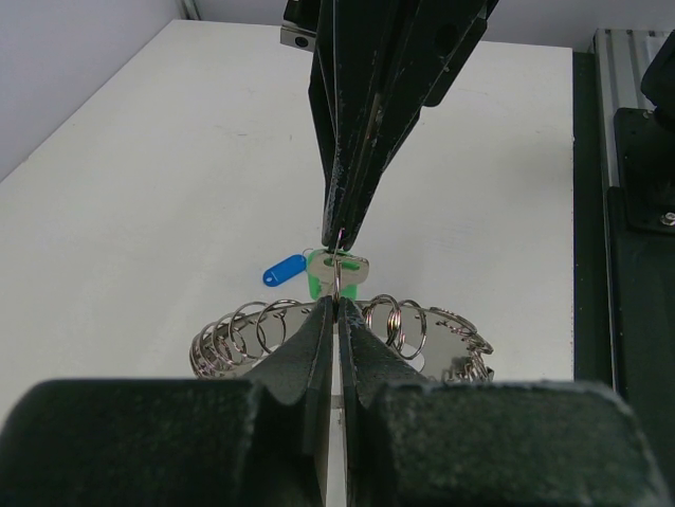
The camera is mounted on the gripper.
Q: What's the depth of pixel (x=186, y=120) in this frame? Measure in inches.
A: Close to 23.4 in.
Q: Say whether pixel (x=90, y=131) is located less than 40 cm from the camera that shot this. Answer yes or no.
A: No.
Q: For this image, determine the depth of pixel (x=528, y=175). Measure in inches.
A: It's about 18.6 in away.
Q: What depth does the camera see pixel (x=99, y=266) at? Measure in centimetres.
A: Pixel (x=99, y=266) sits about 45.2 cm away.
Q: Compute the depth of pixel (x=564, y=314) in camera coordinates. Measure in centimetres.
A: It's about 36.9 cm away.
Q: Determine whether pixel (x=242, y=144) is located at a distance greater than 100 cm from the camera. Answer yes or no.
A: No.
